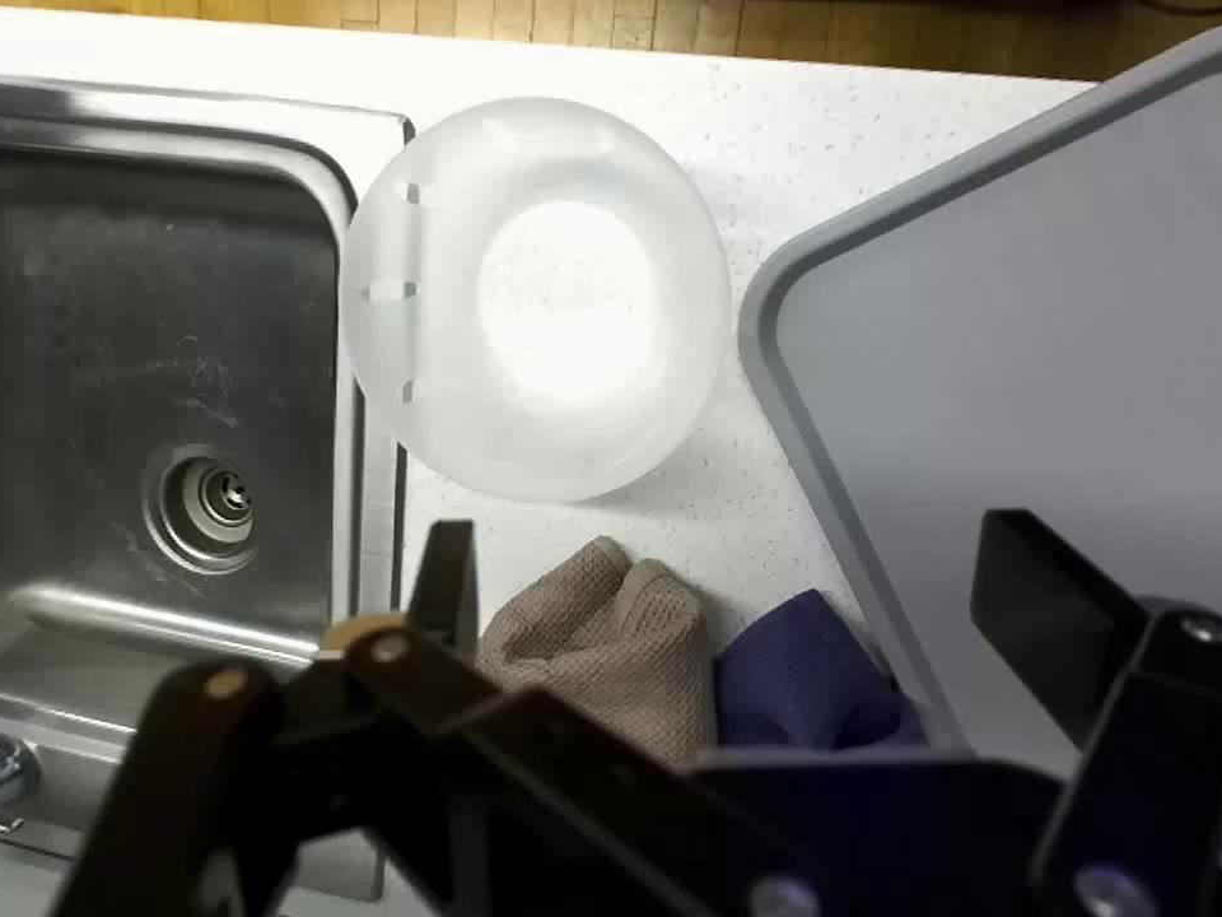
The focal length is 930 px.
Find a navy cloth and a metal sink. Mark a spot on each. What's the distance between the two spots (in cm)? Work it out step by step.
Navy cloth: at (805, 683), depth: about 51.5 cm
Metal sink: at (46, 292), depth: about 76.1 cm
Offset across the image: about 61.2 cm
Depth offset = 76.1 - 51.5 = 24.6 cm
Straight-line distance = sqrt(offset across the image^2 + depth offset^2) = sqrt(61.2^2 + 24.6^2) = 66.0 cm
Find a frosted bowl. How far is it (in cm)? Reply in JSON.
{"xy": [536, 305], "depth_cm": 54.7}
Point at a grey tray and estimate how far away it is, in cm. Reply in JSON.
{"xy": [1066, 331], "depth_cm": 48.6}
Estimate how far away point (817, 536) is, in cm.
54.6
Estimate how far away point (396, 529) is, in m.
0.605
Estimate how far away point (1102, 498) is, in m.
0.503
